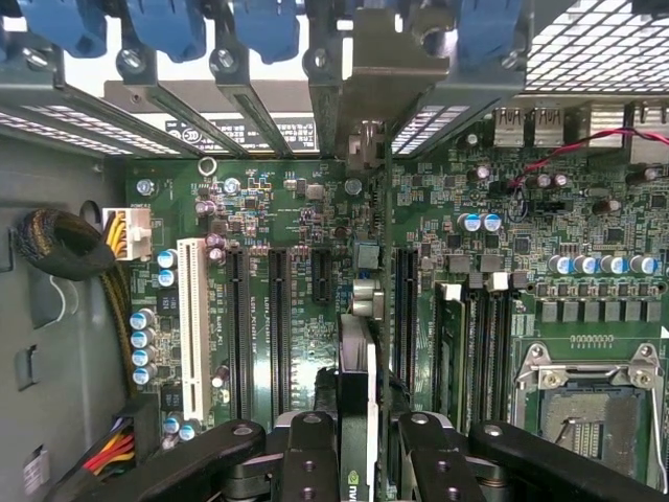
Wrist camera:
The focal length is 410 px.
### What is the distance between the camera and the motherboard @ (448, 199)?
198 mm

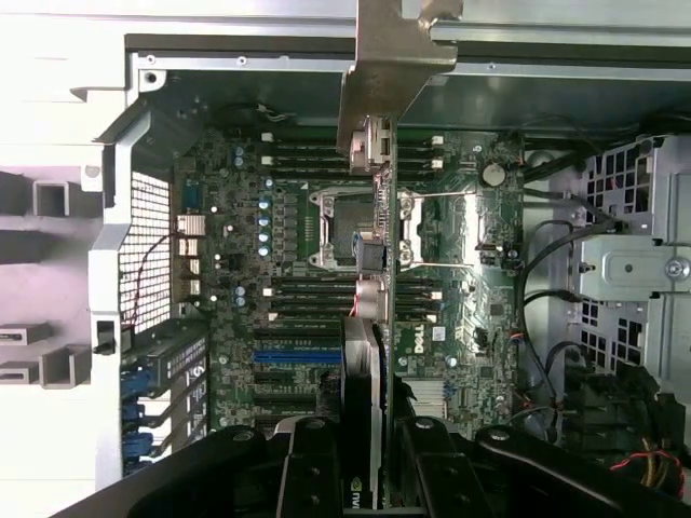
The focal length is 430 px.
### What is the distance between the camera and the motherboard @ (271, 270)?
384 mm

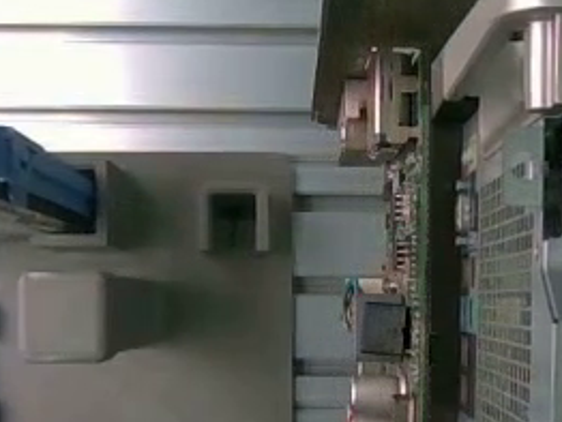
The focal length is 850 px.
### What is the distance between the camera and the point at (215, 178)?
410 mm

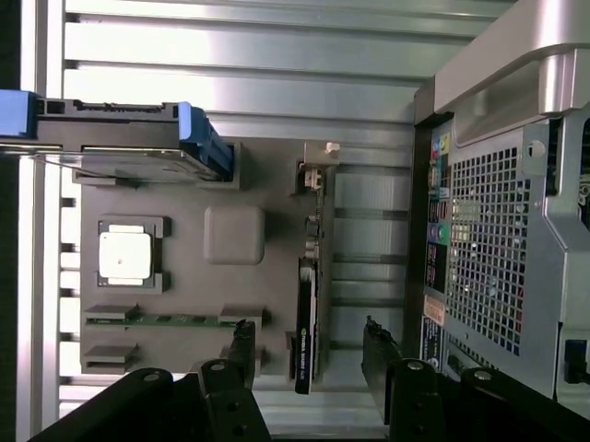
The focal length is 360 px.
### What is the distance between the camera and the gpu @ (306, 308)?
243 mm

